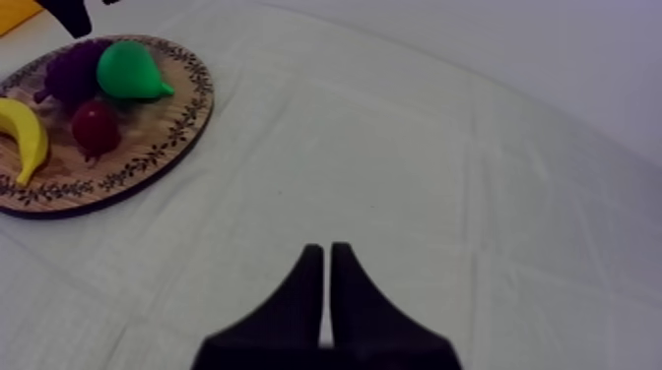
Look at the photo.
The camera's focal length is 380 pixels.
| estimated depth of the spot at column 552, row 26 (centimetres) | 52.0 |
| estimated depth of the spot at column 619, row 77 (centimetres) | 52.8 |
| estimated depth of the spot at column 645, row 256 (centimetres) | 40.4 |
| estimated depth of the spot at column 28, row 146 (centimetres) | 28.5 |
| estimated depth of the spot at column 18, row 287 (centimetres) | 22.0 |
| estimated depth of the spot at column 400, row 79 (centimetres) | 53.2 |
